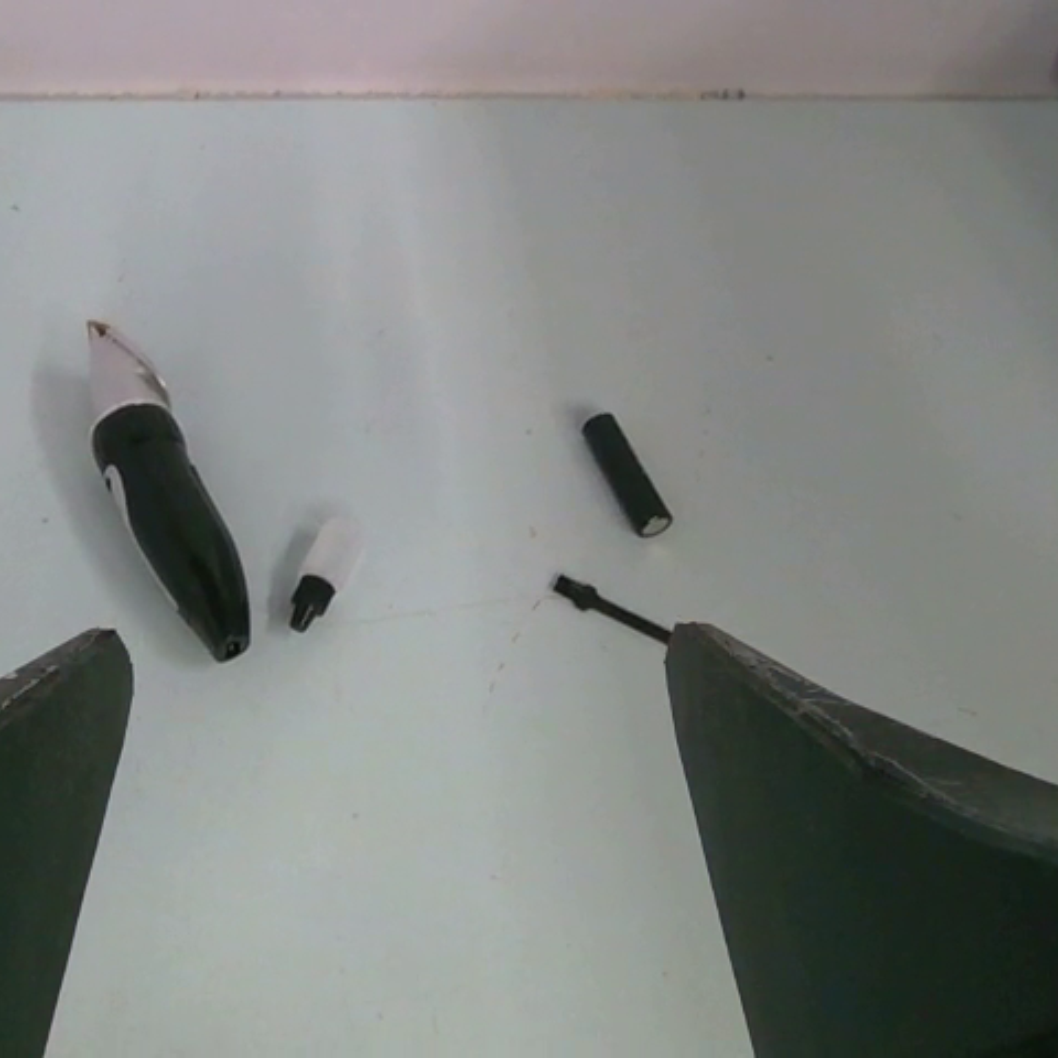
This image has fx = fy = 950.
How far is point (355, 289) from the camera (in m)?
0.537
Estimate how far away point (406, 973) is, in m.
0.343
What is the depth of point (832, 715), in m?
0.101
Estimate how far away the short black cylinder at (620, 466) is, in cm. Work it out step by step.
True size ~ 6.9 cm
Edge pixels: (592, 416), (658, 534)
Size in pixels = sqrt((658 - 592)**2 + (534 - 416)**2) = 135 px
Distance from the camera = focal length * true size / size in pixels = 950 * 6.9 / 135 = 48.6 cm
